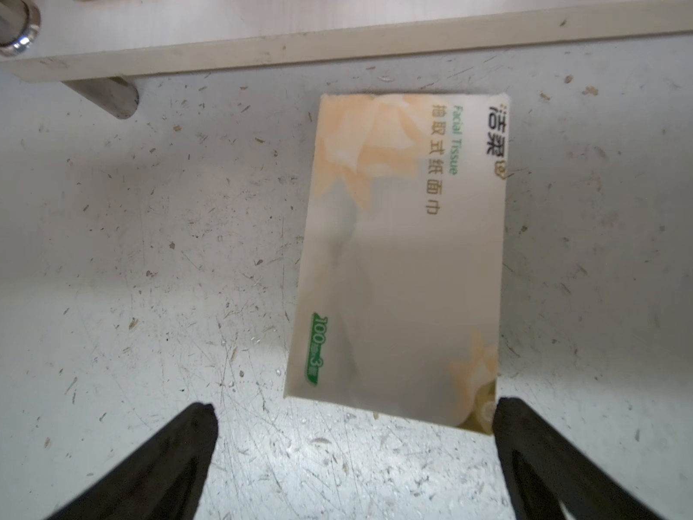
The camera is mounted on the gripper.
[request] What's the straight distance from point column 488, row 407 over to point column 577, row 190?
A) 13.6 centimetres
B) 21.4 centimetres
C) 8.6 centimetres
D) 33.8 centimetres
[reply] A
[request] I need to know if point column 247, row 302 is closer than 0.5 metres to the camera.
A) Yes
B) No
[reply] A
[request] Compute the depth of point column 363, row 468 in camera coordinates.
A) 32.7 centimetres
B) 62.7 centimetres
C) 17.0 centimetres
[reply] C
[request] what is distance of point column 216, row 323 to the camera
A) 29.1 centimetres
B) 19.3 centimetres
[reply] B
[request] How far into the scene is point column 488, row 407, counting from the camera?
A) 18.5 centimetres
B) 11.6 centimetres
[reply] B
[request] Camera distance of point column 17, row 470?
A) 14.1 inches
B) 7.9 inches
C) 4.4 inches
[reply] B
